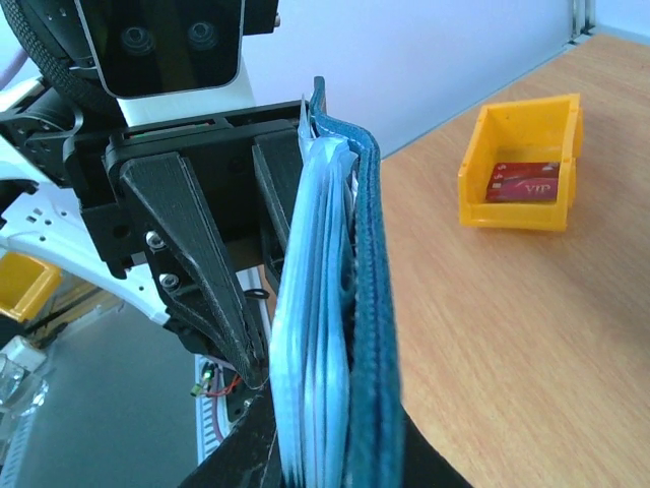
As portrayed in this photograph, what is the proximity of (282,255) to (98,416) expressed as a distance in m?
0.63

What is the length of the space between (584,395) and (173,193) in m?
0.40

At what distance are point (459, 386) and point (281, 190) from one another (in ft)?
1.19

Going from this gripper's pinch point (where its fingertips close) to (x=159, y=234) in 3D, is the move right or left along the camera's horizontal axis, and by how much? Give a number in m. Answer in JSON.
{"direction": "left", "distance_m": 0.052}

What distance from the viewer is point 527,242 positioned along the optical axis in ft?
1.59

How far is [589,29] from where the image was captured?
72.3cm

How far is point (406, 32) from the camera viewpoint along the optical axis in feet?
2.18

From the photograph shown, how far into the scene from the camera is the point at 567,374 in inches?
14.81

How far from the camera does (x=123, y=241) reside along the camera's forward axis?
0.17 metres

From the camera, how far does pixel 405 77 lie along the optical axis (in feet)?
2.34

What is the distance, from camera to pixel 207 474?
0.168 feet

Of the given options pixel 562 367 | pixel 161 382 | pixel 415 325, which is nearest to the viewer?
pixel 562 367

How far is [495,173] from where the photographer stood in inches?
22.32

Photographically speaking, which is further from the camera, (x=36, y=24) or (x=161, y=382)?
(x=161, y=382)

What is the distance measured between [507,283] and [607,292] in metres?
0.10

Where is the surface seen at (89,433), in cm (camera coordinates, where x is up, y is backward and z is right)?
(-29.3, -60.2, -35.4)

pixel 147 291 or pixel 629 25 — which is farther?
pixel 629 25

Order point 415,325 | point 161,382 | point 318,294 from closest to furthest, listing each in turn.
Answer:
point 318,294, point 415,325, point 161,382

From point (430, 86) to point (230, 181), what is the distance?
0.68 meters

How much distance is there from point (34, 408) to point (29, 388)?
0.113 ft

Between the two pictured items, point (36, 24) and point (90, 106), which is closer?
point (36, 24)

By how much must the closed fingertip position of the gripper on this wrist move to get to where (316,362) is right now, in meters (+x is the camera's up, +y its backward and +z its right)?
(0.016, 0.036, -0.001)

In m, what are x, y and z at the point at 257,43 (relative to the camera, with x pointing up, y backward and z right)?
(0.304, -0.611, -0.100)

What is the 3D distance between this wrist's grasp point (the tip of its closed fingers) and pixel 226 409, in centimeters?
47.1

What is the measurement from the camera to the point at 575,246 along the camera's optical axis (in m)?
0.45

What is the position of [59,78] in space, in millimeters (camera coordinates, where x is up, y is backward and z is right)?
(80, -196, -130)

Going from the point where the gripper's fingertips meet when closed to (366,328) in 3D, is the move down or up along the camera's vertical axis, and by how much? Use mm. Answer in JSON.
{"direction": "up", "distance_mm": 20}
